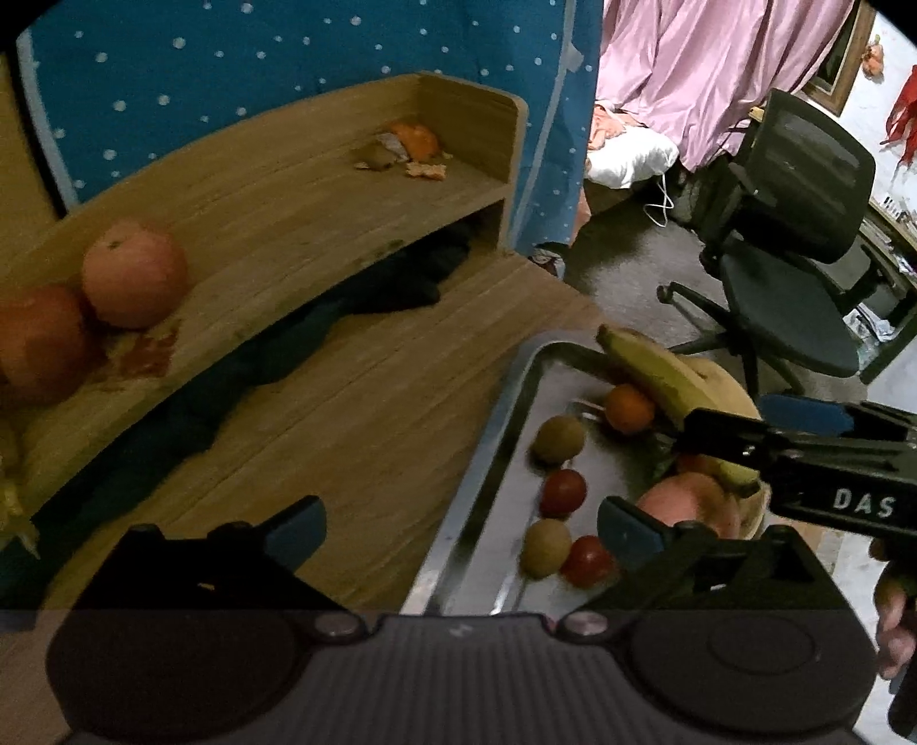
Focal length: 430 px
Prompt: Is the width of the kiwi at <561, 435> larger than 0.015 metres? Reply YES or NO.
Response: YES

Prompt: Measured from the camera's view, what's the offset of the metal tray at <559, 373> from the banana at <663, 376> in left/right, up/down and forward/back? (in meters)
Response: Left by 0.053 metres, up by 0.004 metres and forward by 0.053 metres

